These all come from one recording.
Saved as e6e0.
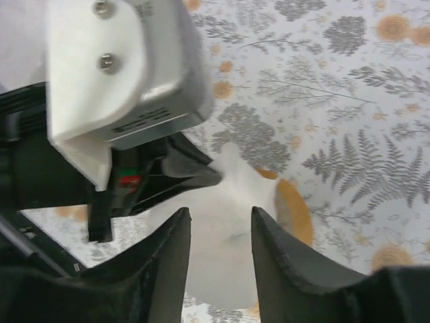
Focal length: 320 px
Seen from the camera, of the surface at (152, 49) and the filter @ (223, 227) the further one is the filter @ (223, 227).
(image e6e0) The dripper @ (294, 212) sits 0.279 metres from the camera.
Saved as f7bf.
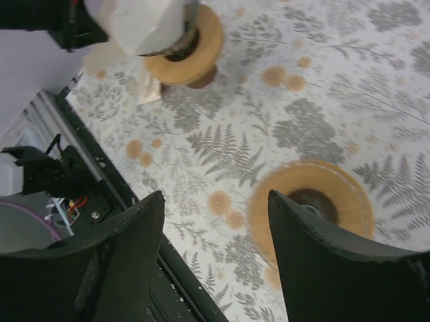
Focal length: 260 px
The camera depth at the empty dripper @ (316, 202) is 0.264 metres.
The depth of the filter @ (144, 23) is 0.275 metres.
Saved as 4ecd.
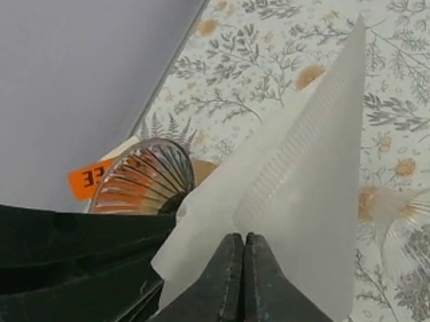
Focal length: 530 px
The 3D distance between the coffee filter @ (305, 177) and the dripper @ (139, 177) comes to 0.307 metres.
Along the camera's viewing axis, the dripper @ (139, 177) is 0.456 metres out.
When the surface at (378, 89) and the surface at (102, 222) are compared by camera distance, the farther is the surface at (378, 89).
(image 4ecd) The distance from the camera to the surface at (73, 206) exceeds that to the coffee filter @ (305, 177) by 0.670 metres.
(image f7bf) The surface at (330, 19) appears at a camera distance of 0.439 metres.
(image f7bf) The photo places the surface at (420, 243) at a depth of 0.340 metres.
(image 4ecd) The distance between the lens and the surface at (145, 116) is 0.789 metres.
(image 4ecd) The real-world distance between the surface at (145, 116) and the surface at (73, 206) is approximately 0.187 metres.
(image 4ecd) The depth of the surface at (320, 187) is 0.166 metres.
